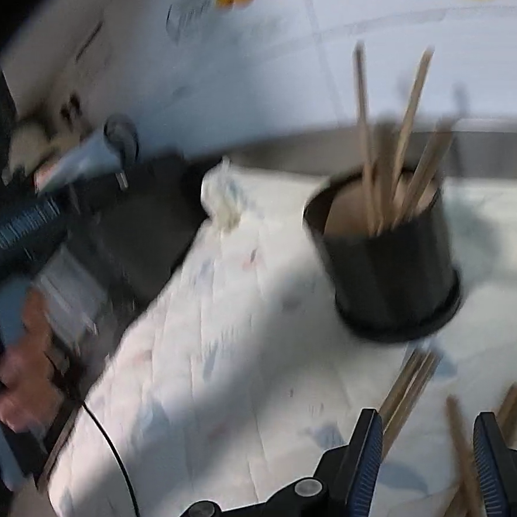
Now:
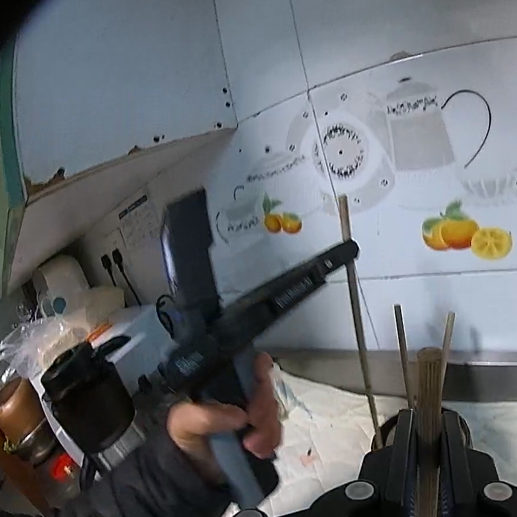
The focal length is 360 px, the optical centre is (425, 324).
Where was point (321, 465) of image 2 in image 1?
[264, 269]
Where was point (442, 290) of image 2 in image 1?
[418, 40]
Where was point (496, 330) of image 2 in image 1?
[488, 89]
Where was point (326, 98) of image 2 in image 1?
out of view
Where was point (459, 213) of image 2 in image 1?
out of view
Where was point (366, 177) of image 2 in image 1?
out of view
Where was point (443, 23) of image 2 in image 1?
out of view
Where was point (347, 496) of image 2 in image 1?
on the gripper
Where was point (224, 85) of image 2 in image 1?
out of view
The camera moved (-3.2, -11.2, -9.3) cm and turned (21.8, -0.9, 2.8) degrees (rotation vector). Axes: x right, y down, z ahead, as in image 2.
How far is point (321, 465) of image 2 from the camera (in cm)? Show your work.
Same point in image 1: (264, 269)
Lens distortion: too large to triangulate
Depth by eye ≈ 47.9 cm
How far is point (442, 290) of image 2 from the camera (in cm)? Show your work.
Same point in image 1: (418, 40)
Lens distortion: too large to triangulate
Depth by eye ≈ 43.2 cm
